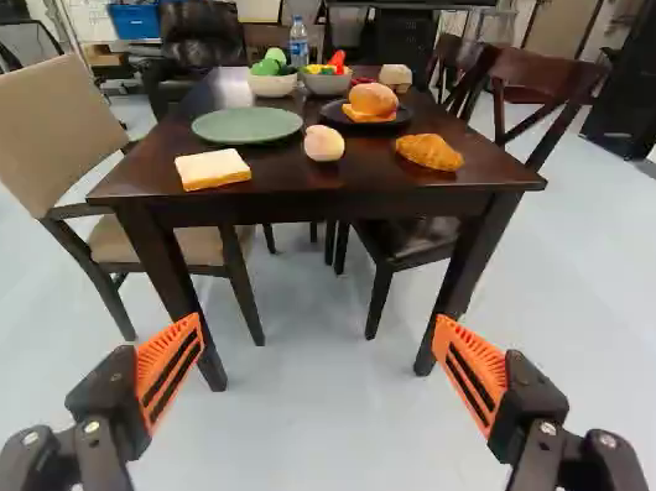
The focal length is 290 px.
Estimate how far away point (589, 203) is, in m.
1.895
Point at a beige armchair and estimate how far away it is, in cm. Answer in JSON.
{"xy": [38, 123], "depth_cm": 70.0}
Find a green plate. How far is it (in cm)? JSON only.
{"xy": [234, 125], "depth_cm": 70.0}
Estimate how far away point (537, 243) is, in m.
1.576
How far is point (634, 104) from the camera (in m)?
2.322
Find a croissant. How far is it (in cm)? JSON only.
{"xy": [426, 150], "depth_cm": 53.8}
